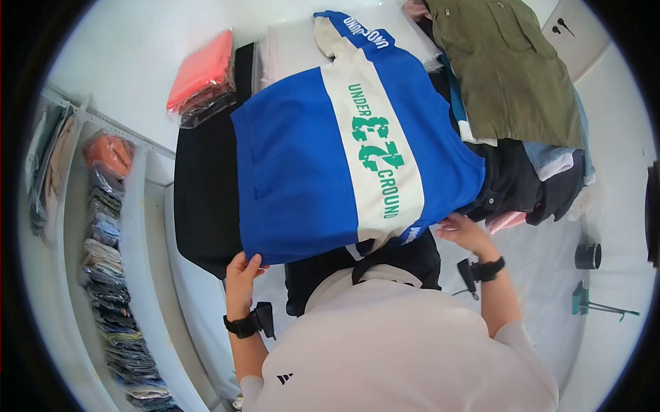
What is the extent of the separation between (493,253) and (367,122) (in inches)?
13.68

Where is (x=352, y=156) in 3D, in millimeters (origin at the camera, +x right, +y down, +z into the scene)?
(21, -101, 363)

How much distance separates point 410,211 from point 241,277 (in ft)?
1.083

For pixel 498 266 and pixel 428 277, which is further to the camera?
pixel 428 277

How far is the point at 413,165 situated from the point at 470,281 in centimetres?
26.4

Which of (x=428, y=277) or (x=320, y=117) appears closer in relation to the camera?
(x=320, y=117)

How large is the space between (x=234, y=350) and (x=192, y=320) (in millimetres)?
960

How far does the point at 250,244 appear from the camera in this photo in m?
0.357

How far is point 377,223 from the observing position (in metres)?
0.370

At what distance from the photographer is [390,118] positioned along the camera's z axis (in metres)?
0.368

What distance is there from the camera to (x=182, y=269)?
91.0 centimetres

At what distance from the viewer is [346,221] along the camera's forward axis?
370mm

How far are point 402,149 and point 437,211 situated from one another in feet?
0.444

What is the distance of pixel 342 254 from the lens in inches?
24.47

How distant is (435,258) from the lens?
0.525m

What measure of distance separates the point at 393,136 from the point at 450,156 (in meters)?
0.112

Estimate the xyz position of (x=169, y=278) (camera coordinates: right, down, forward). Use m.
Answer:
(-1.092, 0.409, 0.967)

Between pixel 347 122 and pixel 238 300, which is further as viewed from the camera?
pixel 347 122

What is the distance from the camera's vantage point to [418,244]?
51.8 cm

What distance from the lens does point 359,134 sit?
1.194 ft

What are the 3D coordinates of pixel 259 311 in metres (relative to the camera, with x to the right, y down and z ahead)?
(-0.151, 0.180, 0.341)
